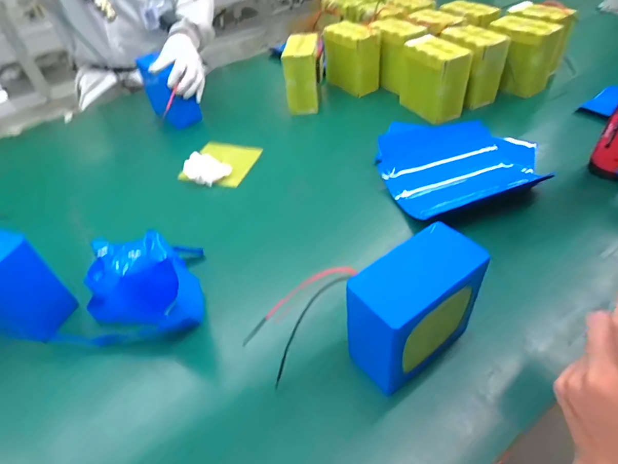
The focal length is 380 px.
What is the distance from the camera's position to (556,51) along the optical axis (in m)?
0.849

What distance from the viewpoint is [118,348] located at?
524 millimetres

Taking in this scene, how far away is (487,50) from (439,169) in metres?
0.322

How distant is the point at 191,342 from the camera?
0.533m

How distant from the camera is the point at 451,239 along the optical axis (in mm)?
418

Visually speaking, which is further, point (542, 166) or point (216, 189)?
point (542, 166)

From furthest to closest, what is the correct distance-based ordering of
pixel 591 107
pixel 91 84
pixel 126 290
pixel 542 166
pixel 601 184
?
pixel 91 84 → pixel 542 166 → pixel 591 107 → pixel 601 184 → pixel 126 290

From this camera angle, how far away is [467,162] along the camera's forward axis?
71.0 cm

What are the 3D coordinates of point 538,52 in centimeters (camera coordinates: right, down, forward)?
(50.6, -39.6, 84.5)

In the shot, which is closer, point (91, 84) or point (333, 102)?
point (333, 102)

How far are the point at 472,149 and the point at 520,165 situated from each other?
88 millimetres

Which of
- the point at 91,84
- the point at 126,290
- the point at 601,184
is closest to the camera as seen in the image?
the point at 126,290

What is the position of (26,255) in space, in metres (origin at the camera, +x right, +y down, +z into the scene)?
(-0.369, 0.031, 0.501)

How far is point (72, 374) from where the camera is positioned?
0.511 meters

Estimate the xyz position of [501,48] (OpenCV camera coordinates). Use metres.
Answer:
(0.406, -0.388, 0.811)

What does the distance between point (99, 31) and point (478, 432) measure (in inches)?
51.91

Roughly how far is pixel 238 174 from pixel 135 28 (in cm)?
66.5

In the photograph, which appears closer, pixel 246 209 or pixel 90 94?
pixel 246 209

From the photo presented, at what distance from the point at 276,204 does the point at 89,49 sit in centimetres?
75.9

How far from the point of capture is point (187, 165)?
775 millimetres

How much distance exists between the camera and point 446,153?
2.412 ft

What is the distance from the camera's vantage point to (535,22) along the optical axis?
0.879 metres

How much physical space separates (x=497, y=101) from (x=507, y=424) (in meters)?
0.740
